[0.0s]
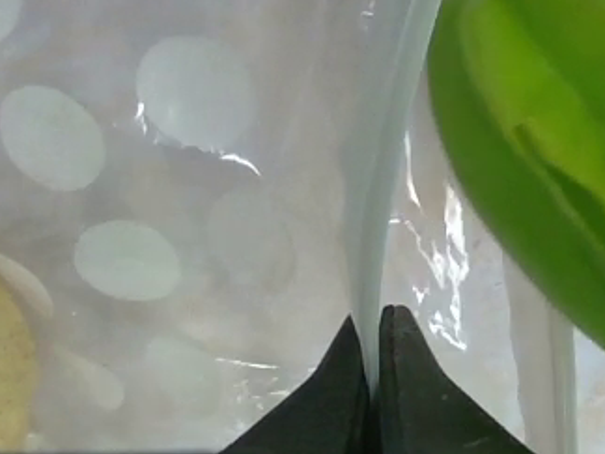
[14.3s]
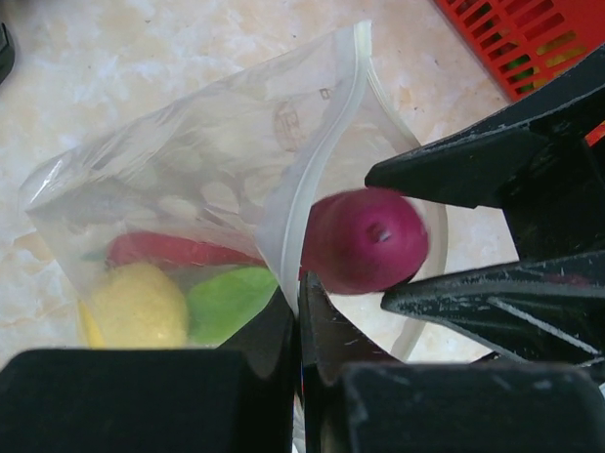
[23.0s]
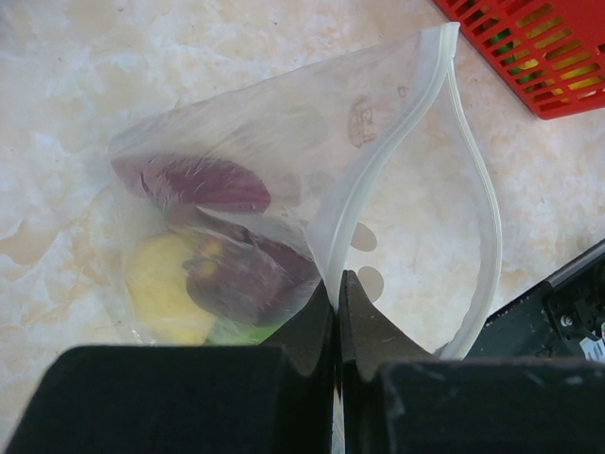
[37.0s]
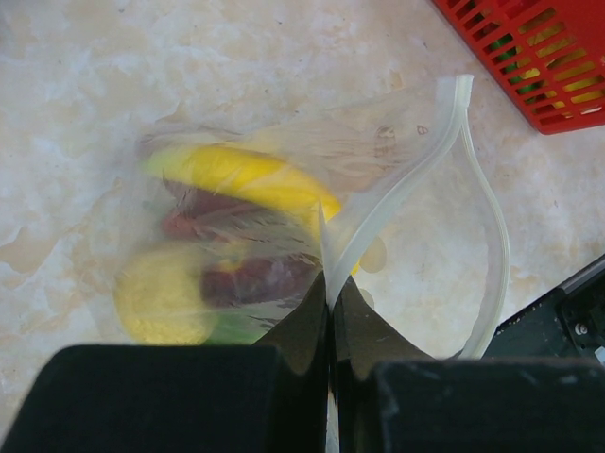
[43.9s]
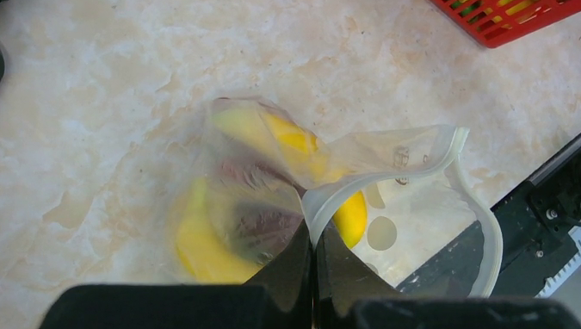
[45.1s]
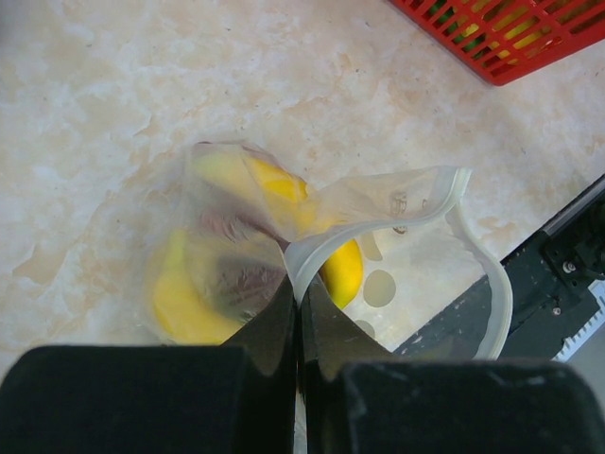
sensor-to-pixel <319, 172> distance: 41 centimeters
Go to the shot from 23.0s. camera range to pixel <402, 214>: 41 centimeters
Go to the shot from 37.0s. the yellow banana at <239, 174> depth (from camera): 28 centimeters
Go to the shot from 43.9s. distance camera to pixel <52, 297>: 33 centimeters
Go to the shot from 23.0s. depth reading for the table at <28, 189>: 32 centimeters
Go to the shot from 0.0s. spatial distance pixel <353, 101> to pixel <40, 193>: 12 centimeters
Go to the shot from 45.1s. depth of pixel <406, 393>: 3 centimeters
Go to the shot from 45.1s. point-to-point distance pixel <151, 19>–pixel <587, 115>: 53 centimeters
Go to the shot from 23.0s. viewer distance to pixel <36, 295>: 32 centimeters
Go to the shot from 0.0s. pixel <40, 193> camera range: 29 centimeters
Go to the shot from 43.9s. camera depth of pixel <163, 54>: 38 centimeters
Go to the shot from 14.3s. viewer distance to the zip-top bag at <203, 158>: 33 centimeters
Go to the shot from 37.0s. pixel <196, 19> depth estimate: 35 centimeters
